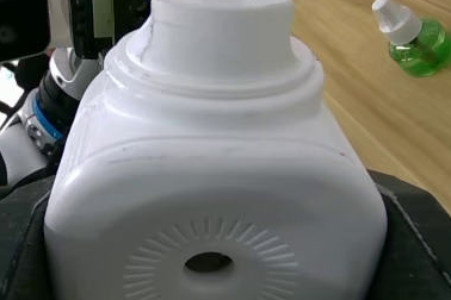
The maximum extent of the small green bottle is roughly 8 centimetres.
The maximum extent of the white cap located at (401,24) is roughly 4 centimetres.
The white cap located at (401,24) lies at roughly 37 centimetres from the camera.
